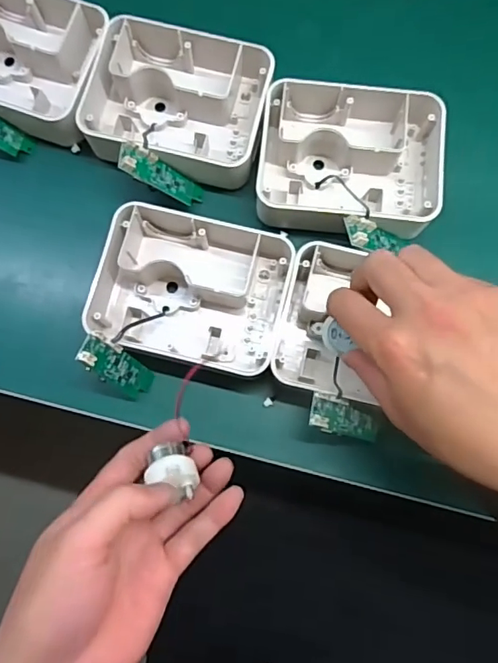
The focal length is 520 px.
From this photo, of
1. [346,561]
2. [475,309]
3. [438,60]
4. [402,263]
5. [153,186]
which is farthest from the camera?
[346,561]

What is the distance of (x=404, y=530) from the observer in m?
0.471

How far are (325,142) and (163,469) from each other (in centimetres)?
26.7

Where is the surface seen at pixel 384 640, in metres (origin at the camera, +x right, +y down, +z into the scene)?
(0.115, 0.262, 0.443)

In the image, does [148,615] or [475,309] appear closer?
[475,309]

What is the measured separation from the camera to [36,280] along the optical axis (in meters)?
0.399

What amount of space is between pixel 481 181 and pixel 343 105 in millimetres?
122

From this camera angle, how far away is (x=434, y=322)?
0.810 ft

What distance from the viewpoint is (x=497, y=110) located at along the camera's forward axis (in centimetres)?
40.9

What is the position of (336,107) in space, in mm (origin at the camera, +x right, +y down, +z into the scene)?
(66, -168, 391)

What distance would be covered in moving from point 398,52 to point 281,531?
425mm

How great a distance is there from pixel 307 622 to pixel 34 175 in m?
0.439

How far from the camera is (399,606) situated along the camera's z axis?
17.74 inches

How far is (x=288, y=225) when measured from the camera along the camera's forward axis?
1.290 feet

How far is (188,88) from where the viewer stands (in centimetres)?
37.3

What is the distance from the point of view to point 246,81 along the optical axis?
1.357 feet

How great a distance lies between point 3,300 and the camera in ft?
1.310

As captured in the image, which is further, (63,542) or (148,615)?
(148,615)

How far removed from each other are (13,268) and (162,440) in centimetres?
18.9

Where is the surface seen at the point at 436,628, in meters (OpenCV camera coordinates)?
(0.156, 0.249, 0.437)

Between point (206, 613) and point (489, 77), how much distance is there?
498 mm

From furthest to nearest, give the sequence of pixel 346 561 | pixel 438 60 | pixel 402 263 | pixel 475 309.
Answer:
pixel 346 561, pixel 438 60, pixel 402 263, pixel 475 309

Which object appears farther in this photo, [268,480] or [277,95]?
[268,480]
